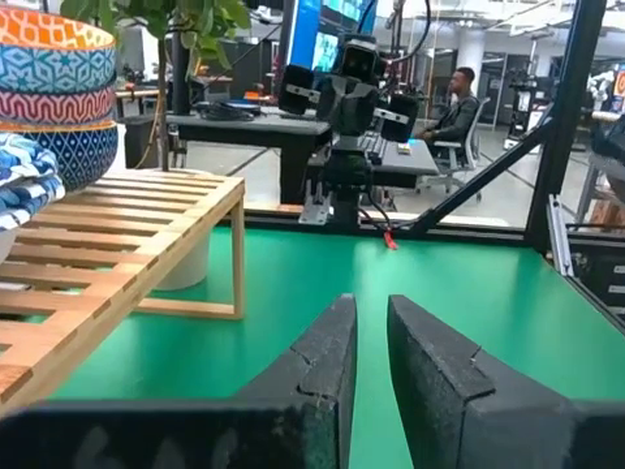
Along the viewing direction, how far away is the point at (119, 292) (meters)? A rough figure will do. The camera is 0.22 m from the point at (119, 292).
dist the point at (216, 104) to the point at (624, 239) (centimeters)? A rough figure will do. Roughly 104 cm in a straight line.
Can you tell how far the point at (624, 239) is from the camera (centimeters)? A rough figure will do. Maybe 78 cm.
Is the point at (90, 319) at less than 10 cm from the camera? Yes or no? no
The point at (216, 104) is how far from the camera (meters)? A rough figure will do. The point at (216, 104) sits about 1.21 m away.
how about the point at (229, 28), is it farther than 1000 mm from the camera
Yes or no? no
